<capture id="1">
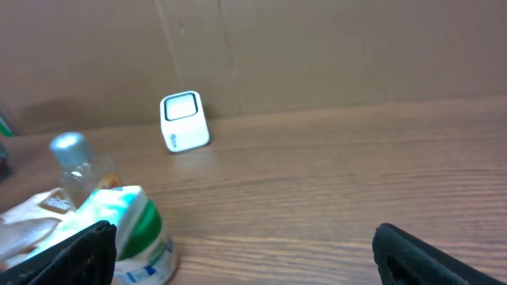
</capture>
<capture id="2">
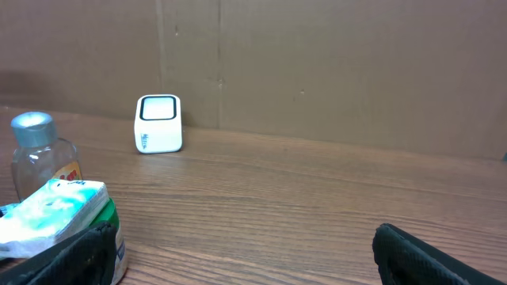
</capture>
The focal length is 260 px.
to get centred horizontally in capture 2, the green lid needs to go right.
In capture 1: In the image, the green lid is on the left.
